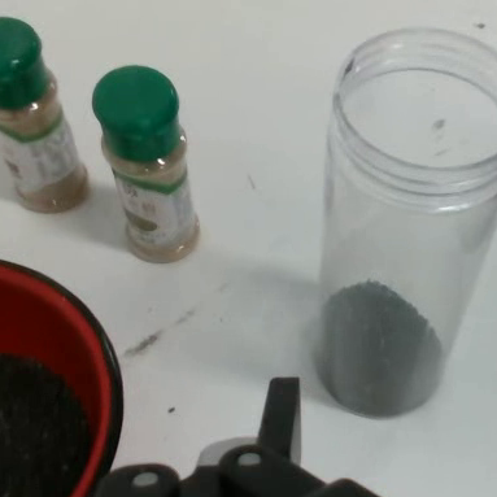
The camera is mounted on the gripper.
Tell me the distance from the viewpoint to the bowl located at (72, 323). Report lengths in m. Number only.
0.33
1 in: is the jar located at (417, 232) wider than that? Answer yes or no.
yes
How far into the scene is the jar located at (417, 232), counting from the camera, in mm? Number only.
261
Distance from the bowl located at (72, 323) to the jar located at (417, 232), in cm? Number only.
16
